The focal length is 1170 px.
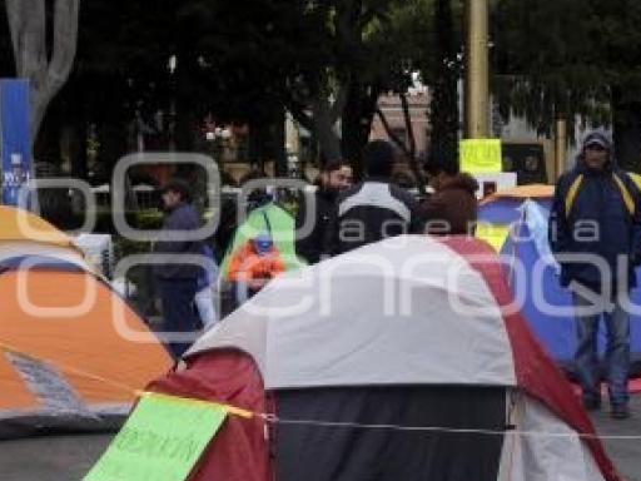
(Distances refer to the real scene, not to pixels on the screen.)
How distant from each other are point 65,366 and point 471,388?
3.61 metres

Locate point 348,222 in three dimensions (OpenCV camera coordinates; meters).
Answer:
(0.19, -0.12, 7.75)

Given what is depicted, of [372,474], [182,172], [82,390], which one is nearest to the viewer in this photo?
[372,474]

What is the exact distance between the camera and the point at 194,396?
5.63m

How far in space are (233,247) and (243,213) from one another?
200 centimetres

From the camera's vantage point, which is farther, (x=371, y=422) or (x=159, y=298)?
(x=159, y=298)

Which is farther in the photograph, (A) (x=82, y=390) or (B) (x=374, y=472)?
(A) (x=82, y=390)

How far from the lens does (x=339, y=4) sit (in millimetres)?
23666

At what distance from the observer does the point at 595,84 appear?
72.1 ft

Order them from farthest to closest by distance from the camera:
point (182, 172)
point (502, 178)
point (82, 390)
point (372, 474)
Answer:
point (182, 172), point (502, 178), point (82, 390), point (372, 474)

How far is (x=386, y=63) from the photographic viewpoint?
84.7ft

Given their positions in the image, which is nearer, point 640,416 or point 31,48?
point 640,416

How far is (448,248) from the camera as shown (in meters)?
6.00

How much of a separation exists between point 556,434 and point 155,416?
6.58 ft

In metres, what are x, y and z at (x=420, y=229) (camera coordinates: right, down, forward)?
(0.68, -0.07, 7.99)

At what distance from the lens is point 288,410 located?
5340 mm

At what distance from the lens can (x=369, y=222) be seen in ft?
25.3

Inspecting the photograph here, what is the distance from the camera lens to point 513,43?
23.2m

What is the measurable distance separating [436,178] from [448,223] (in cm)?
50

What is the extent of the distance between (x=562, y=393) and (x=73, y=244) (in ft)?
15.5

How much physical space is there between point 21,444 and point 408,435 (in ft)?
11.5

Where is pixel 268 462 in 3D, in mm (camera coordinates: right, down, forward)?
(-233, 1002, 5272)

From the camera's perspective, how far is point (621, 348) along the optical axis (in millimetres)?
8279
